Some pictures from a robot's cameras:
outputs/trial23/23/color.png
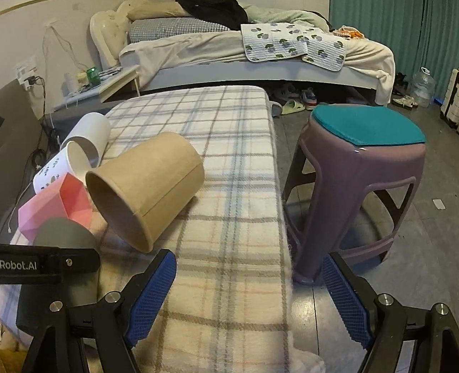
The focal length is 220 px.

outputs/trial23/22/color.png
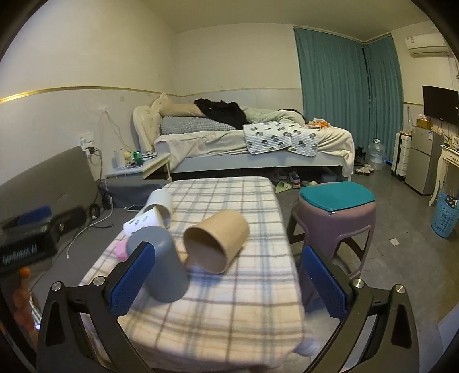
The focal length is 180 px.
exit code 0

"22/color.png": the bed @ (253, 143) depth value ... 147 cm
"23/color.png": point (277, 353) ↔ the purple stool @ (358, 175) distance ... 37 cm
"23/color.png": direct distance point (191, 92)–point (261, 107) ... 20 cm
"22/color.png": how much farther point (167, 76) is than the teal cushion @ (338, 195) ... 153 cm
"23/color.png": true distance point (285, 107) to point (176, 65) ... 81 cm
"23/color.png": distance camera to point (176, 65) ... 126 cm
